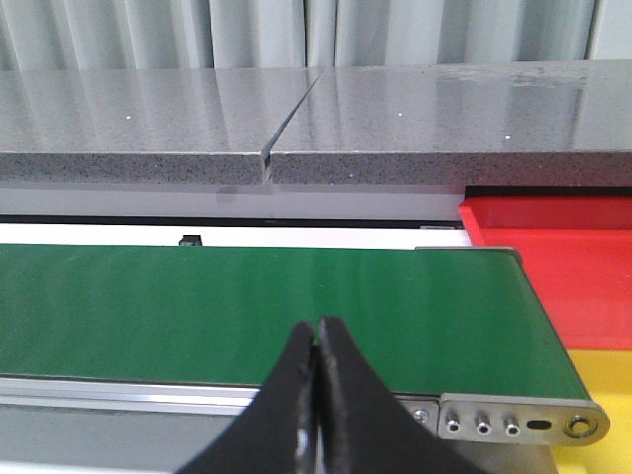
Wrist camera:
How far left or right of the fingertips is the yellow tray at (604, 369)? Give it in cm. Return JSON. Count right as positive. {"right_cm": 19.3}
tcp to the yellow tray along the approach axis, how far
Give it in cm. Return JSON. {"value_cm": 18.0}
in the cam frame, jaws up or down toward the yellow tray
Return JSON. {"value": "down"}
